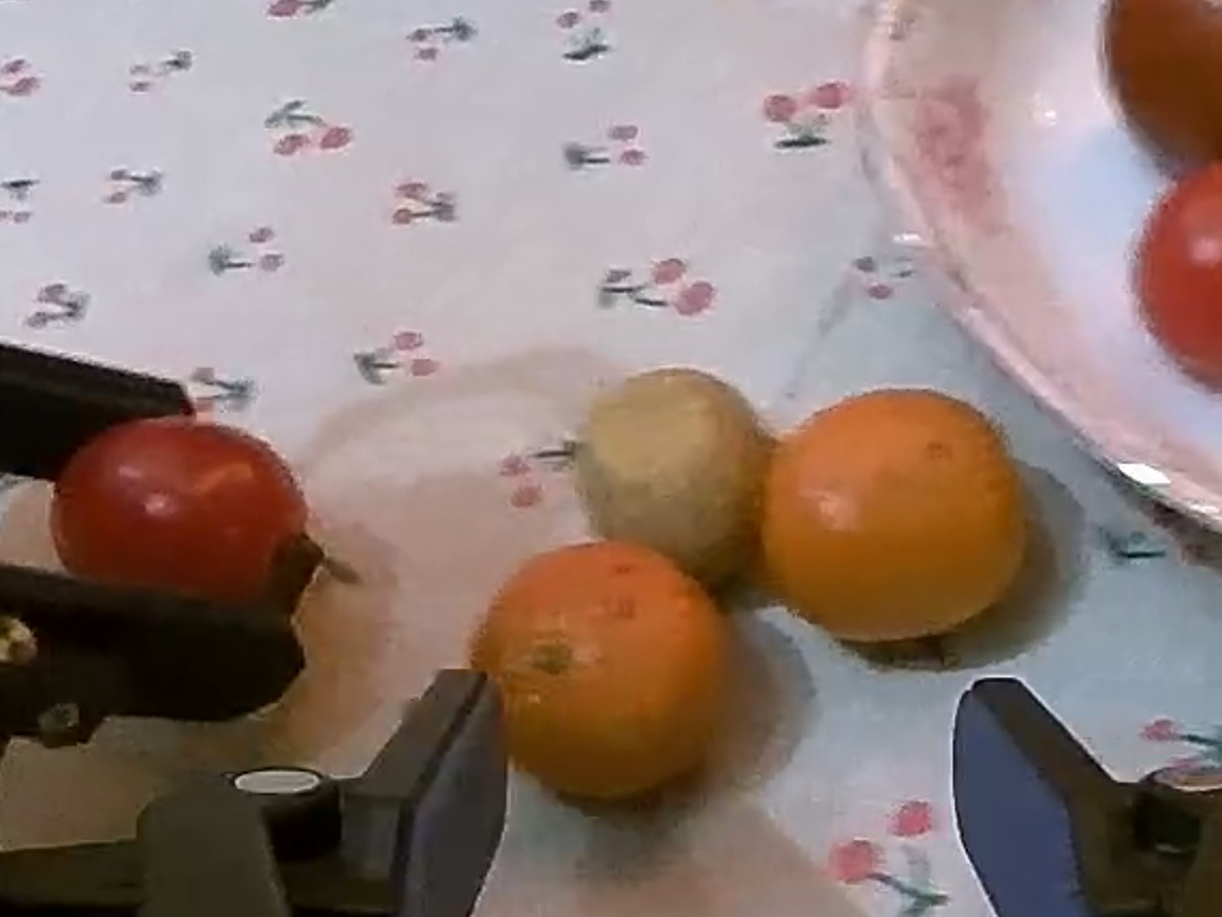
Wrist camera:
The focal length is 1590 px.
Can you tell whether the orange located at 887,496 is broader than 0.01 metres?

yes

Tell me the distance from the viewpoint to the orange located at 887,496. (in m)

0.186 metres from the camera.

